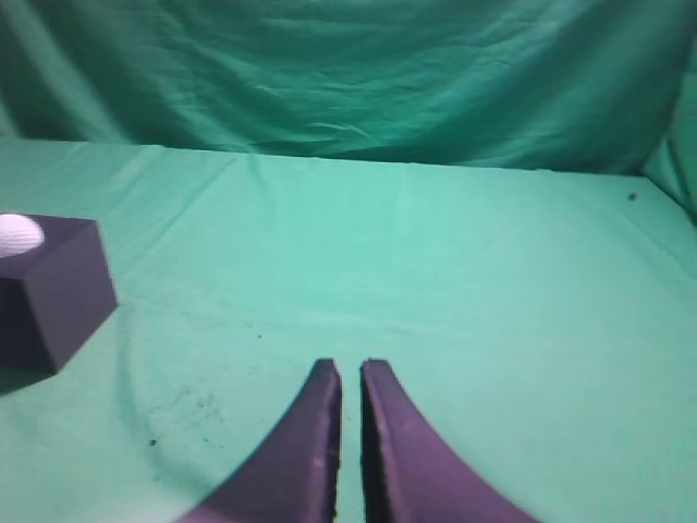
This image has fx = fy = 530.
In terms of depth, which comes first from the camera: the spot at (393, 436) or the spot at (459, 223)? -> The spot at (393, 436).
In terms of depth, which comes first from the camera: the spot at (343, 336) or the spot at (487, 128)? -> The spot at (343, 336).
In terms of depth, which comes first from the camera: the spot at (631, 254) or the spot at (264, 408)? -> The spot at (264, 408).
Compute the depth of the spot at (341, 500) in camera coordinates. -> 28.7 centimeters.
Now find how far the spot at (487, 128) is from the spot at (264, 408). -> 50.2 centimeters.
